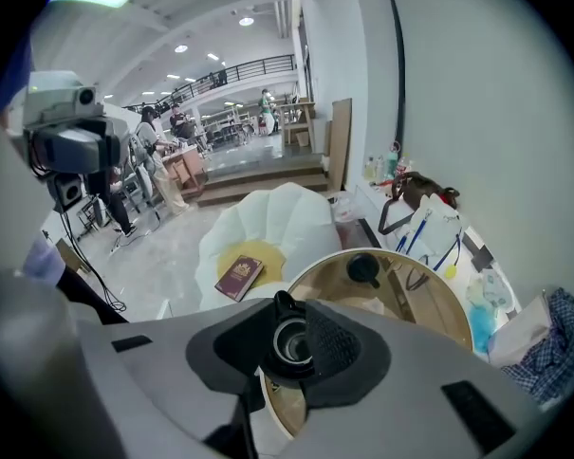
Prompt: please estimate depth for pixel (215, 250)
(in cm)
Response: 85.6

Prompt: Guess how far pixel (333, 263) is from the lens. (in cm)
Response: 48.5

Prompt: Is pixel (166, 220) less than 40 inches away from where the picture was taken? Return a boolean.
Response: false

